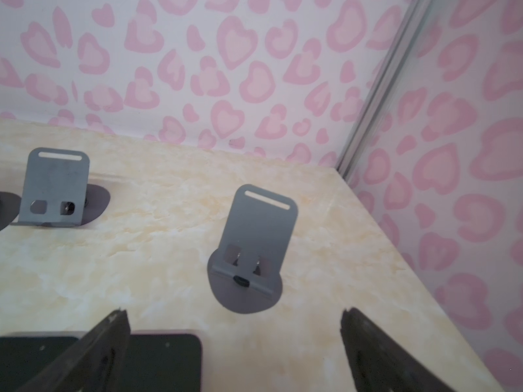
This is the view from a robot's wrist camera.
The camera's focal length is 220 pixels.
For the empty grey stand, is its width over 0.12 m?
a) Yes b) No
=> b) No
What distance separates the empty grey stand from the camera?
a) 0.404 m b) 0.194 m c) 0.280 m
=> b) 0.194 m
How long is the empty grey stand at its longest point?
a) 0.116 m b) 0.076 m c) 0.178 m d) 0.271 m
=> a) 0.116 m
